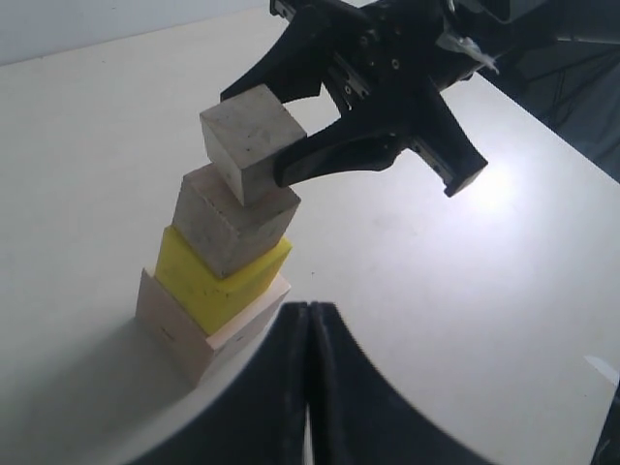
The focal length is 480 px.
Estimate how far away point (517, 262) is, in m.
0.597
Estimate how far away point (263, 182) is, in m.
0.246
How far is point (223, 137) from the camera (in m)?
0.226
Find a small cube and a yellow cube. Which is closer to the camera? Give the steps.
Small cube: at (250, 126), depth: about 23.0 cm
Yellow cube: at (211, 299), depth: about 29.9 cm
Compare the depths: 23.0 < 29.9
Answer: small cube
